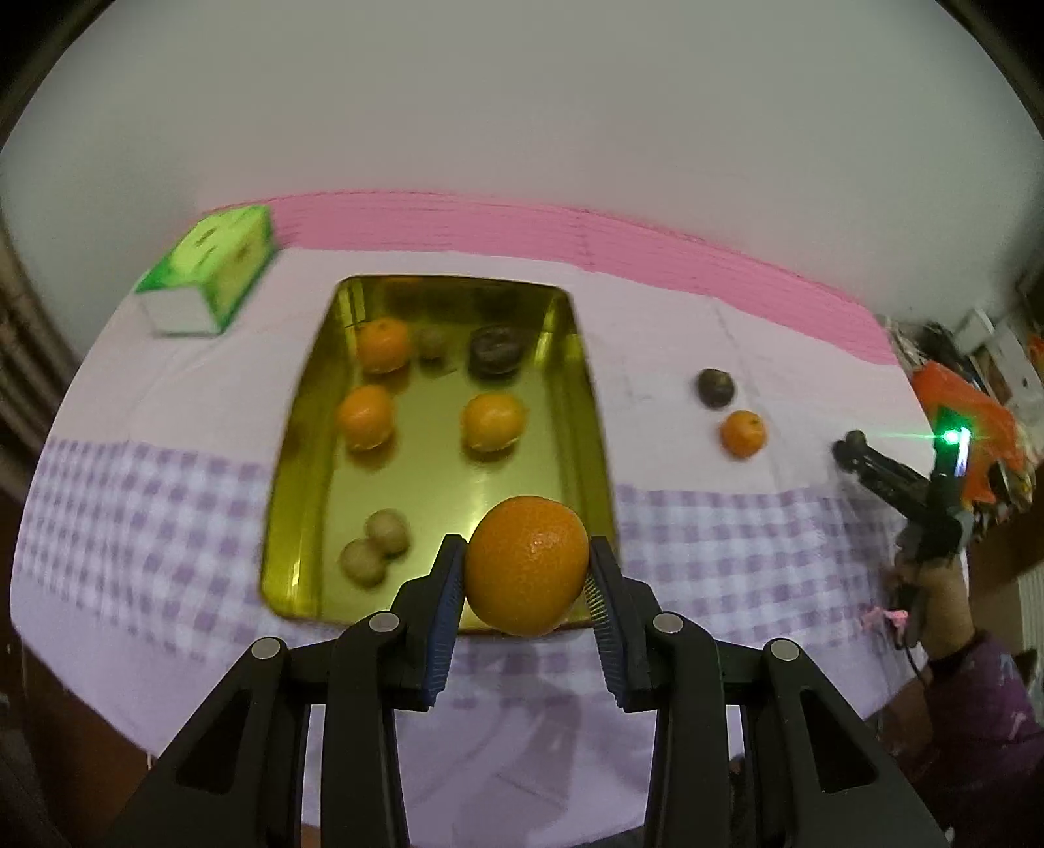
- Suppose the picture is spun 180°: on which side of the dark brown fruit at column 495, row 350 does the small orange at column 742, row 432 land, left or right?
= left
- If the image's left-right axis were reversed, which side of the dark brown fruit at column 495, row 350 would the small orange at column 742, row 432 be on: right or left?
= left
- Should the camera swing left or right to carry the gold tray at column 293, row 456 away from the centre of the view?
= right
